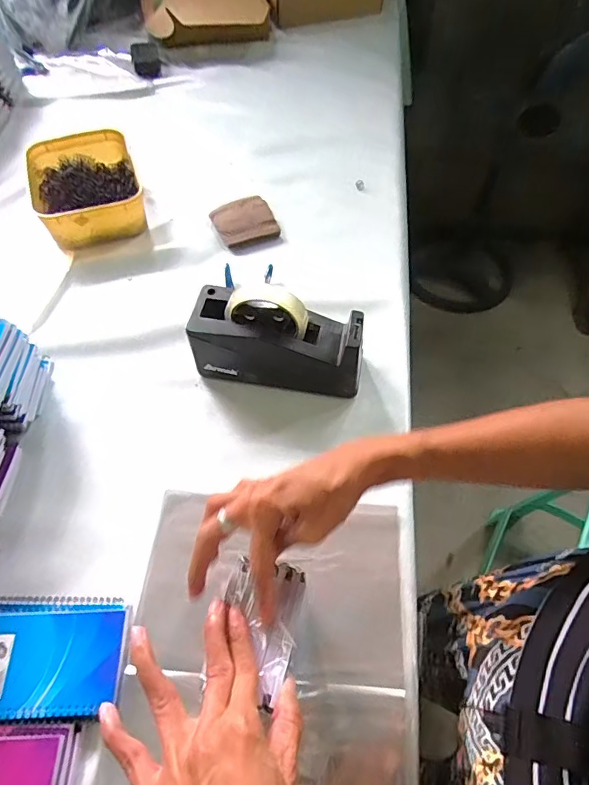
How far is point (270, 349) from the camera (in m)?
0.550
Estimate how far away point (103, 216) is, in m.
0.735
